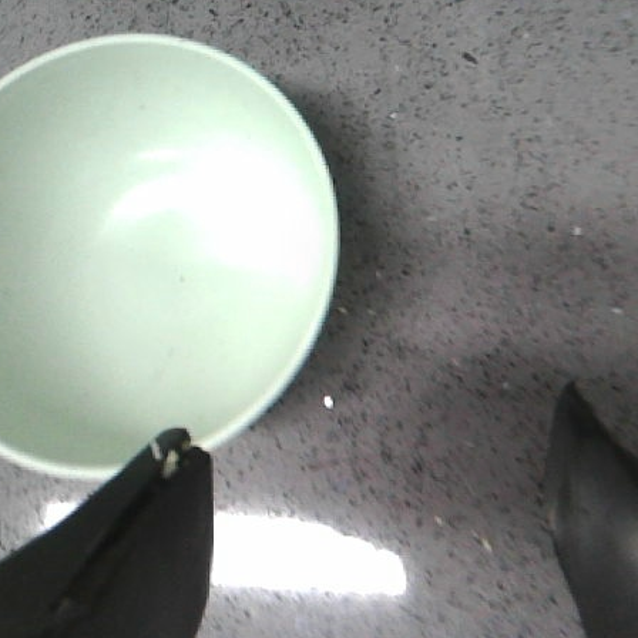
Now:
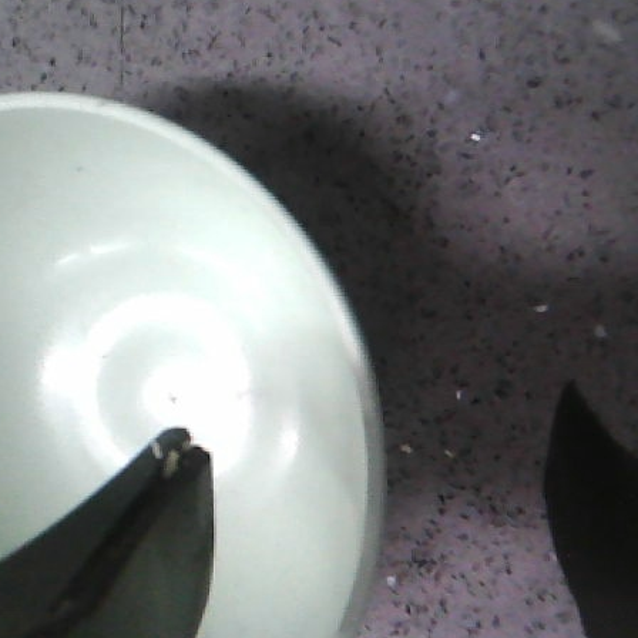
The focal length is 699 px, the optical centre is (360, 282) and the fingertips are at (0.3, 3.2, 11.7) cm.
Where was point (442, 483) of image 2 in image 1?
[366, 333]
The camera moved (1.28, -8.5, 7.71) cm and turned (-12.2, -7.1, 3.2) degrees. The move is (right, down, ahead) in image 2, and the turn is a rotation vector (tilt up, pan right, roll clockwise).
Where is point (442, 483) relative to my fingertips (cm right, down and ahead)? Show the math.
Match in image 1: (366, 333)
Lens distortion: small
With the camera's turn undone = (366, 333) rotated by (12.2, 7.1, -3.2) degrees = (452, 180)
Shift in y = 180 − 483 = -303 px
Pixels from centre = 180 − 282 = -102 px
Depth = (focal length × move down − pixels from centre × move ahead) ÷ shift = (699 × (-8.5) − (-102) × 7.71) ÷ (-303) = (-5941.5 − (-786.42)) ÷ (-303) = -5155.08 ÷ (-303) = 17.0 cm
Right of the camera = (x − centre x) × depth ÷ focal length = (442 − 360) × 17.0 ÷ 699 = 2.0 cm
Down from the camera = (y − centre y) × depth ÷ focal length = (483 − 282) × 17.0 ÷ 699 = 4.9 cm
From the fingertips = (right, down, depth) − fingertips = (2.0, 4.9, 17.0) − (0.3, 3.2, 11.7) = (1.7, 1.7, 5.3) cm
Would the fingertips close on that exact spot? no
